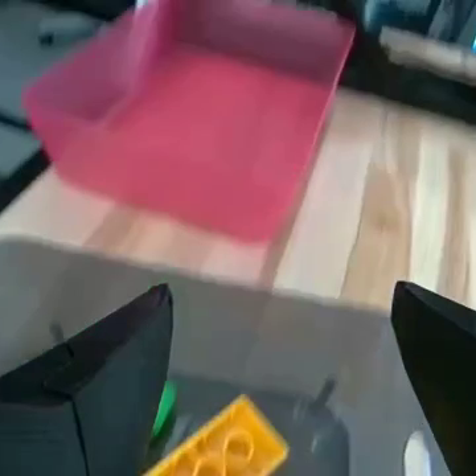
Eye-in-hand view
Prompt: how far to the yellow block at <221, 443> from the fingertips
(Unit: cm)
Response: 11.3

